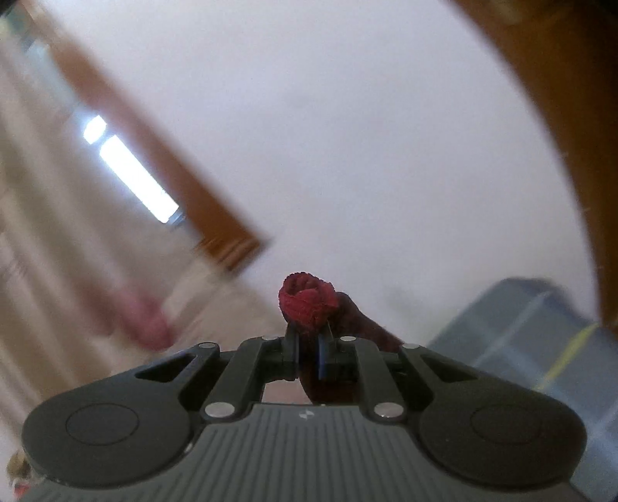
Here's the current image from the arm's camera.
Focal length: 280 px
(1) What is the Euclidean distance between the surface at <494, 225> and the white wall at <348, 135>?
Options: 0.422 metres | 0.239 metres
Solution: 0.239 metres
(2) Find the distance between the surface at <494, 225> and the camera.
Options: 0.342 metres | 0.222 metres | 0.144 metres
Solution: 0.342 metres
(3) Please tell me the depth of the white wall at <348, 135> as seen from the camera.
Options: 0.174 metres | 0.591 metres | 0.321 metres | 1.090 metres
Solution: 0.321 metres
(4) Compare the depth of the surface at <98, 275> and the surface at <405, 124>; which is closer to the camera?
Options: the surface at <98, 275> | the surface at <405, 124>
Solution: the surface at <405, 124>
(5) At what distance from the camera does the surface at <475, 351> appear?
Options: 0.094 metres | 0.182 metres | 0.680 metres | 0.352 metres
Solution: 0.352 metres
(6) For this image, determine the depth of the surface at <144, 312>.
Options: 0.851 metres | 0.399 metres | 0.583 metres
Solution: 0.399 metres
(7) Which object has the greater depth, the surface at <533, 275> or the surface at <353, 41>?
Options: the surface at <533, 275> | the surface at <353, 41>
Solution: the surface at <533, 275>
